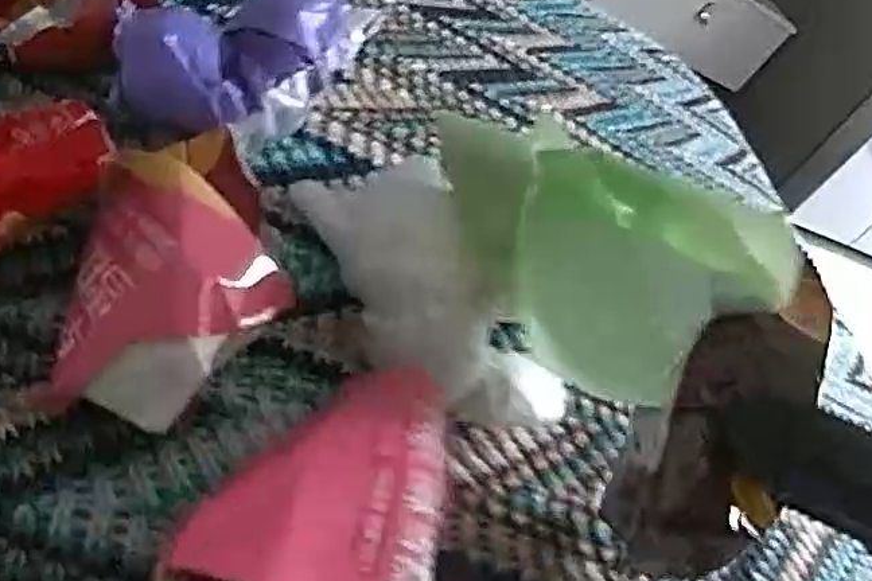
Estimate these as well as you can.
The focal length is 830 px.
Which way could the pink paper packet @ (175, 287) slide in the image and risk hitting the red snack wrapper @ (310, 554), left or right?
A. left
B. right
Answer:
B. right
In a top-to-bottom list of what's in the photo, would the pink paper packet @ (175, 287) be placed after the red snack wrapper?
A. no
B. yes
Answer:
A. no
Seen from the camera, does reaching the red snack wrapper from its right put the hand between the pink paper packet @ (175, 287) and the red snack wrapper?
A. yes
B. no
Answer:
B. no
